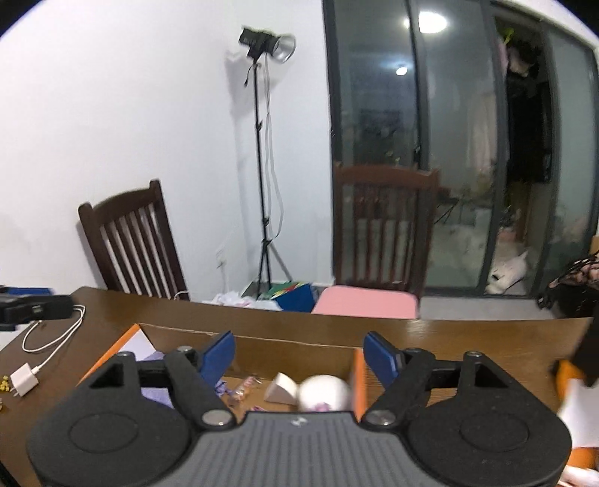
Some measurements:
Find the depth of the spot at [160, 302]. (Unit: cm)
The depth is 56.9 cm.

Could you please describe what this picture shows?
A gripper's black and blue jaws are in front of a brown table holding an open box of small items, with wooden chairs, a lamp on a stand and glass sliding doors behind it.

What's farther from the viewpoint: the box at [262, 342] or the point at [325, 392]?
The box is deeper.

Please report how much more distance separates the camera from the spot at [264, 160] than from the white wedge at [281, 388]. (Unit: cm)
It's 130.1 cm deeper.

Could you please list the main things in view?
There is a table, an open box with small items, a white cable with a plug, two wooden chairs, a lamp on a stand, glass doors and a gripper.

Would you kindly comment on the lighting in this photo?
The room is lit well enough to see clearly, though the area beyond the glass doors is darker.

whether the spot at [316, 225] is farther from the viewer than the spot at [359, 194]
Yes

